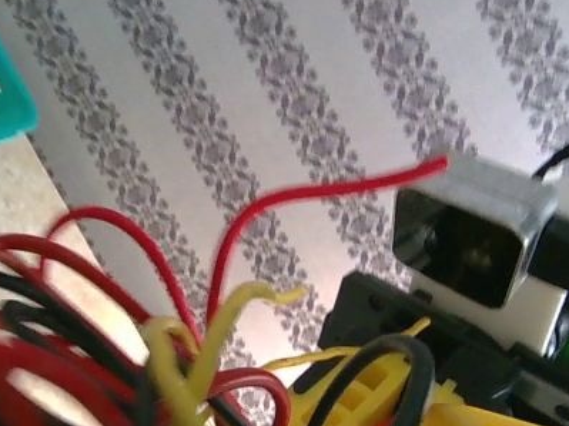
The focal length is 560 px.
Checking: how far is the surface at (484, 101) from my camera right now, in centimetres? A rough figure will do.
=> 73 centimetres
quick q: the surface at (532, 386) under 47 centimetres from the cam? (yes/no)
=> Yes
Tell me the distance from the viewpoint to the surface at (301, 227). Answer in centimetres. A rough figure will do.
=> 79 centimetres
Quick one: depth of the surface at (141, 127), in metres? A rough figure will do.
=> 0.78 metres
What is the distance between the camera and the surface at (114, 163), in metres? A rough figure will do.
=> 0.79 metres
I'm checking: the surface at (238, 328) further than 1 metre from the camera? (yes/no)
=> No
